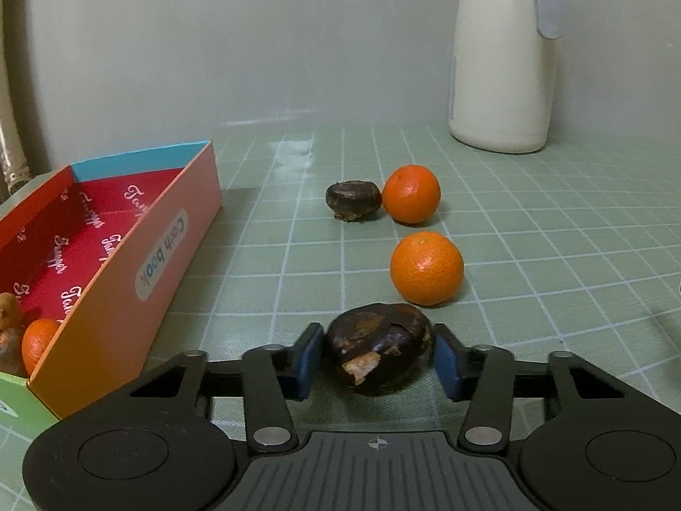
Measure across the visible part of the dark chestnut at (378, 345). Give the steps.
Real size ≈ 3.6 cm
Endpoints: (378, 302), (378, 395)
Size in pixels = 395 - 302 = 93 px
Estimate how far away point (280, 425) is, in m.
0.065
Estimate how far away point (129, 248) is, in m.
0.140
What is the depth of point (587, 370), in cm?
8.0
